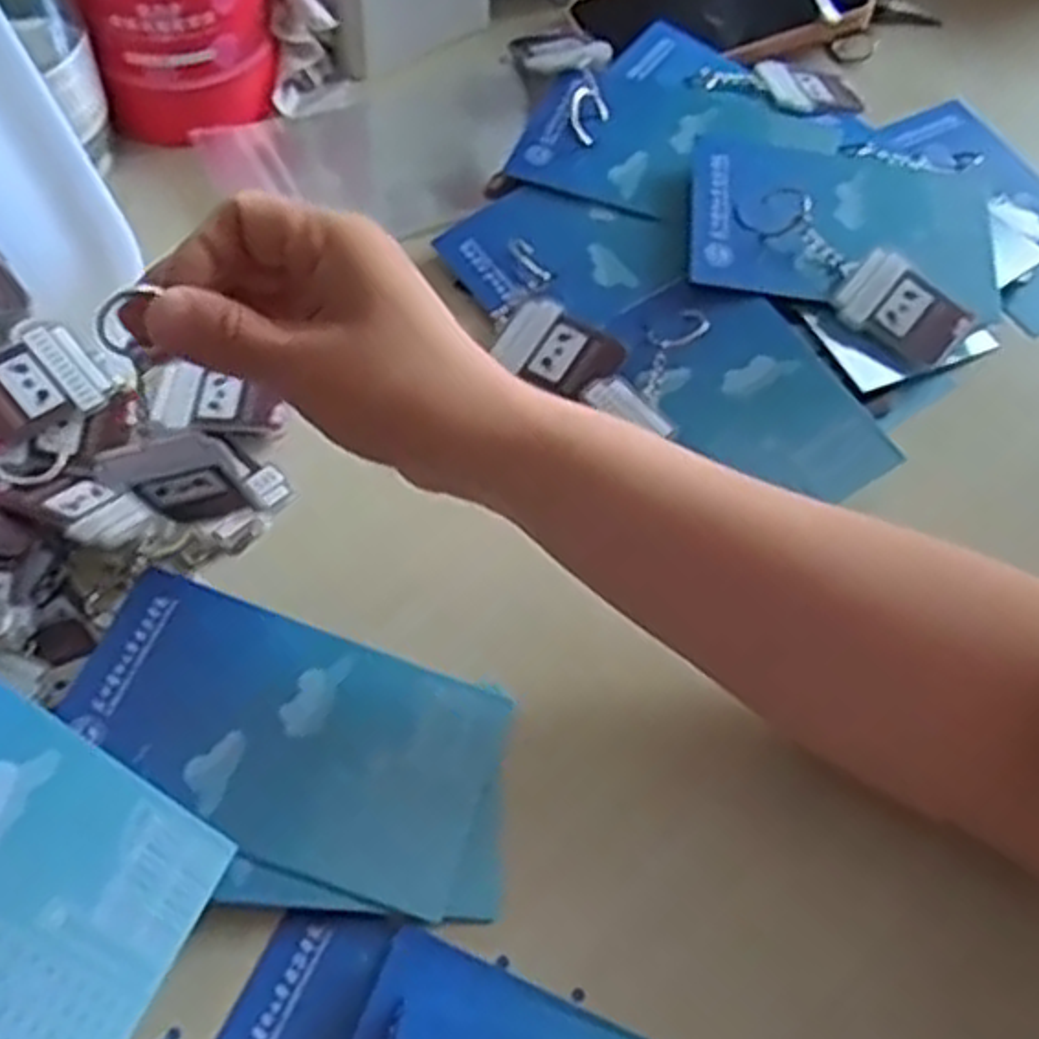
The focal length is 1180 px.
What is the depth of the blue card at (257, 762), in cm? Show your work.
Opposite edges: (55, 707), (502, 872)
Physical size: about 15.4 cm
Size in pixels = sqrt((502 - 55)^2 + (872 - 707)^2) = 476 px
Distance from the camera = focal length * physical size / size in pixels = 1180 * 15.4 / 476 = 38.2 cm
